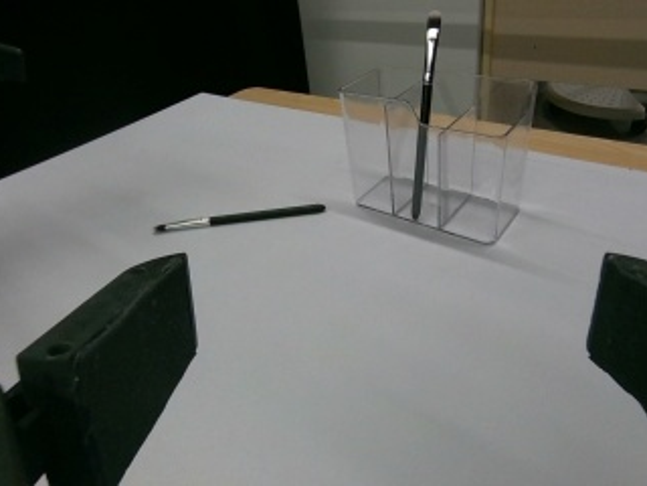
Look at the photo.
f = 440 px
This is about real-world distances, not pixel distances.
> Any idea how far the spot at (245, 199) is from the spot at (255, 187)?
2.2 cm
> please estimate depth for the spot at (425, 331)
26.2 cm
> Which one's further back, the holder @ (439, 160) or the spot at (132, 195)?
The spot at (132, 195)
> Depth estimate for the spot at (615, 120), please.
169.6 cm
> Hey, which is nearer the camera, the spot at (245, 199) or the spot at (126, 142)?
The spot at (245, 199)
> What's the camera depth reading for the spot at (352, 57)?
169.1 cm
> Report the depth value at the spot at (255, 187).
43.8 cm
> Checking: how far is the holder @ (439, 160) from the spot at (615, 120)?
183.3 cm
